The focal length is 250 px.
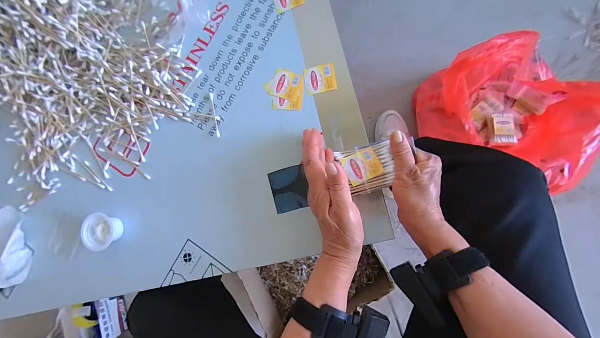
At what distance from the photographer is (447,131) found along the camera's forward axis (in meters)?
0.60

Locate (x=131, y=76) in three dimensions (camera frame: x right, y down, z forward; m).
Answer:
(-0.255, -0.141, 0.386)

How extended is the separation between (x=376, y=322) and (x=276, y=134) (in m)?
0.26

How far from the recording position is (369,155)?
0.33 m

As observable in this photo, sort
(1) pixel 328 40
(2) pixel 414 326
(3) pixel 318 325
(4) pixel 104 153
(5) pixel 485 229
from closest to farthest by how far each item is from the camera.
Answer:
(3) pixel 318 325 < (5) pixel 485 229 < (2) pixel 414 326 < (1) pixel 328 40 < (4) pixel 104 153

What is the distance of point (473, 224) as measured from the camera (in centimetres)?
29.2

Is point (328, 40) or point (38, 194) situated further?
point (38, 194)

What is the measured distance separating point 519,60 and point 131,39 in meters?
0.69

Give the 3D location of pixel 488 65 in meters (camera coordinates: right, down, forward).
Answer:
(0.429, -0.235, 0.578)

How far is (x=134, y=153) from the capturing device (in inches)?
15.91

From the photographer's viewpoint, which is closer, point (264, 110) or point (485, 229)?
point (485, 229)

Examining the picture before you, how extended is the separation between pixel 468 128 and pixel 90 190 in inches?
27.15

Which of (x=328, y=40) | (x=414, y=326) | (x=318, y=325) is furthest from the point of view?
(x=328, y=40)

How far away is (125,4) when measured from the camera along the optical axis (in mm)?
409

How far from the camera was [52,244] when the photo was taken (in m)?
0.41

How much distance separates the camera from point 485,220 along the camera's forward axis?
0.29 m

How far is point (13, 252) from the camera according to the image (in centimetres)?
40.5

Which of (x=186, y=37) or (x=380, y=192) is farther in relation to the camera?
(x=186, y=37)

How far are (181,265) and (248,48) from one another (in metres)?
0.34

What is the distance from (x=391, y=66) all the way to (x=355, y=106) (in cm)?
53.1

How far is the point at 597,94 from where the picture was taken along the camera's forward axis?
0.50m

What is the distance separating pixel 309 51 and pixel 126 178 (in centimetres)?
34.8

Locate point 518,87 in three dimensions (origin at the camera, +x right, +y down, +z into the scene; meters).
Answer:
(0.499, -0.185, 0.581)
